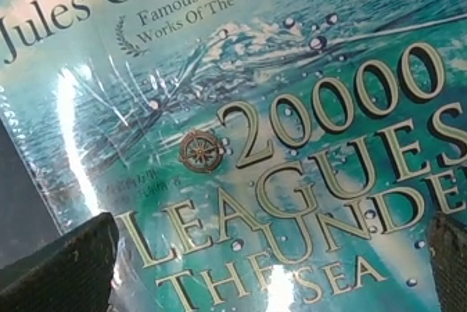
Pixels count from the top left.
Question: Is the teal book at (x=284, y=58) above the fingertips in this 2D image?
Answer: yes

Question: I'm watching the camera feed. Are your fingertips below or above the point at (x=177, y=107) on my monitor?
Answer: below

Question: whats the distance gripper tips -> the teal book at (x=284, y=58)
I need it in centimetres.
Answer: 4.5

